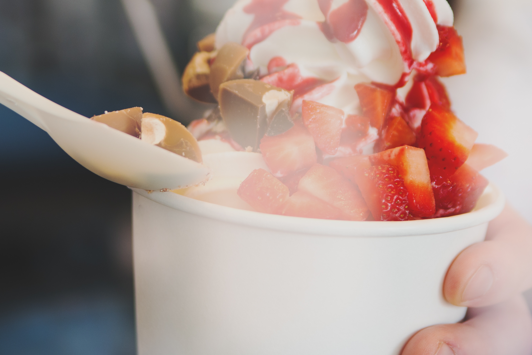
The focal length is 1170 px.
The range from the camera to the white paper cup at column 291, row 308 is 30.0 centimetres.
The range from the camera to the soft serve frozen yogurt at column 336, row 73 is 33.1 centimetres.
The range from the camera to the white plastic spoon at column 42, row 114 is 31.0 centimetres.
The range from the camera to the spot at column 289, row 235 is 29.4 centimetres.
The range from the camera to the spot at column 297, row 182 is 30.8 centimetres.
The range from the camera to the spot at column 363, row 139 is 32.0 centimetres.
